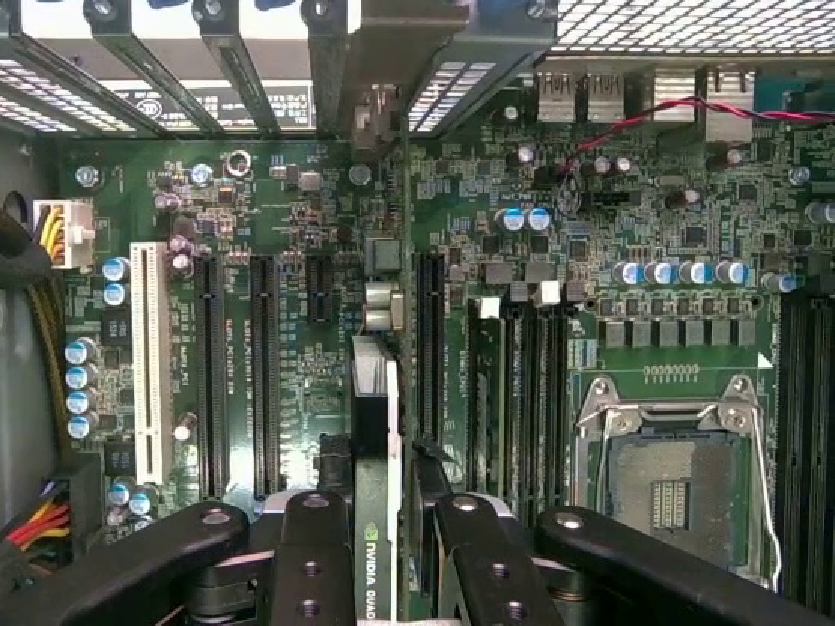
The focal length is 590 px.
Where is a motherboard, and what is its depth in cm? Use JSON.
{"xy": [582, 316], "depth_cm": 22.6}
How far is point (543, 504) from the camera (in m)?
0.23
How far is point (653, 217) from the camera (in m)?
0.23
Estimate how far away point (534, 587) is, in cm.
7.8
